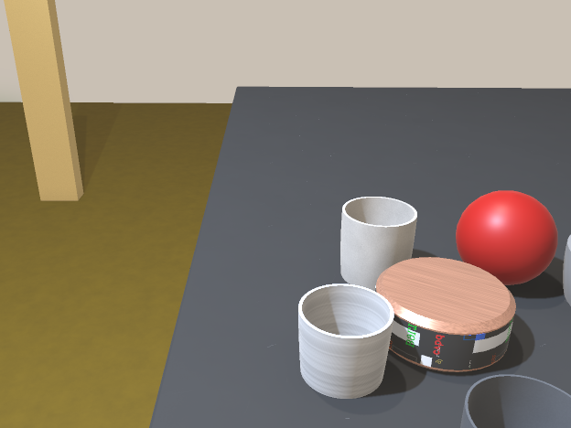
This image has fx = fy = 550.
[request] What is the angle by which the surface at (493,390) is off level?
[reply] approx. 90°
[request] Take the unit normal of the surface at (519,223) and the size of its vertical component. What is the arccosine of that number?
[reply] approx. 48°
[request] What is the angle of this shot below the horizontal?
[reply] approx. 25°
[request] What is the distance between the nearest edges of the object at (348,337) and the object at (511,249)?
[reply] approx. 10.6 cm
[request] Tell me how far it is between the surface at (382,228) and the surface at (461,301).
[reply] approx. 7.6 cm
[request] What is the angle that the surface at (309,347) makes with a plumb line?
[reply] approx. 3°
